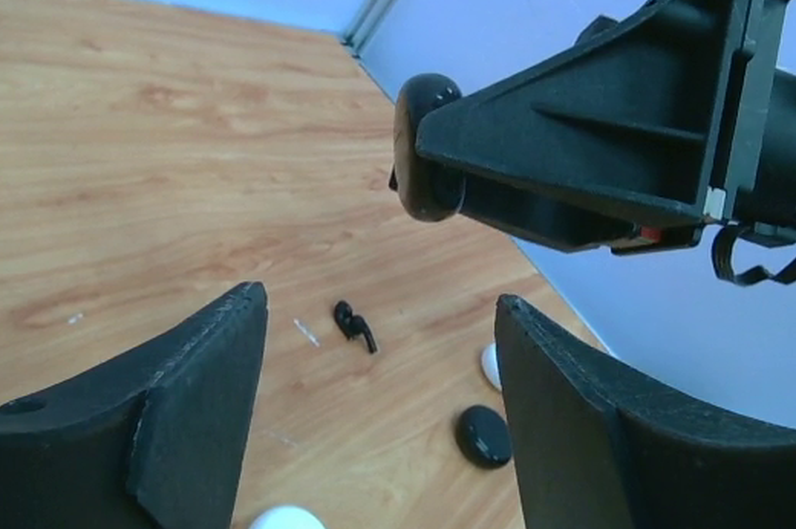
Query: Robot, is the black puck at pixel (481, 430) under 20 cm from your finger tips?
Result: Nope
